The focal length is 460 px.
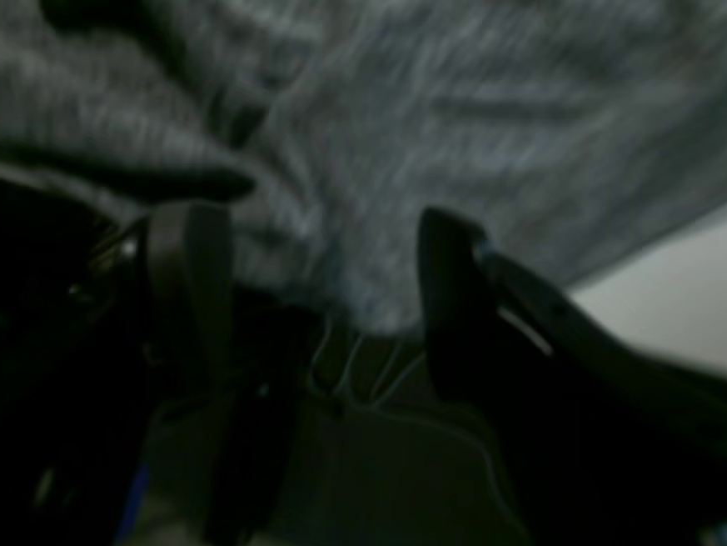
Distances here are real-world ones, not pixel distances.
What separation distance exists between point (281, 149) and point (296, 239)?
0.032 metres

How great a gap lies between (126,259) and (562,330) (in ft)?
0.241

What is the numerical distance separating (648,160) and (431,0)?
0.088 metres

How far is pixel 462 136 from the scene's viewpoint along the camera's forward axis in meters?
0.155

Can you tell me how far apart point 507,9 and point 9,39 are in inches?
7.02

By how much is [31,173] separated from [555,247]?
0.604 feet

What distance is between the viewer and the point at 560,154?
154 mm

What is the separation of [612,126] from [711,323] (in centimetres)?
6.8

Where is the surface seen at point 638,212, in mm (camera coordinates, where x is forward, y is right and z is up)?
(152, 86, 19)

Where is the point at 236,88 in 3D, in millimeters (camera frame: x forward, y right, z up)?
(157, -45, 64)

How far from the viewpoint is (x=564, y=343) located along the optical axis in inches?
2.74

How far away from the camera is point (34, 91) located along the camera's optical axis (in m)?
0.153

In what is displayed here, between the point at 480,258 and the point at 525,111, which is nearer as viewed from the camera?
the point at 480,258

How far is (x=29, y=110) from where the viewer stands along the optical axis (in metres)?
0.152

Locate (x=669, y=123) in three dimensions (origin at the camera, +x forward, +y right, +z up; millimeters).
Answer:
(151, 95, 47)

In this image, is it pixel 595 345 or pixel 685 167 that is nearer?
pixel 595 345

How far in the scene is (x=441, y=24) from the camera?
6.20 inches

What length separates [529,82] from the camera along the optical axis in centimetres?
15.6

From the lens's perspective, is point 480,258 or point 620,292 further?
point 620,292

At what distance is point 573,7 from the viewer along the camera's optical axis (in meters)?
0.157

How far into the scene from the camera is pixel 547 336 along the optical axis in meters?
0.072
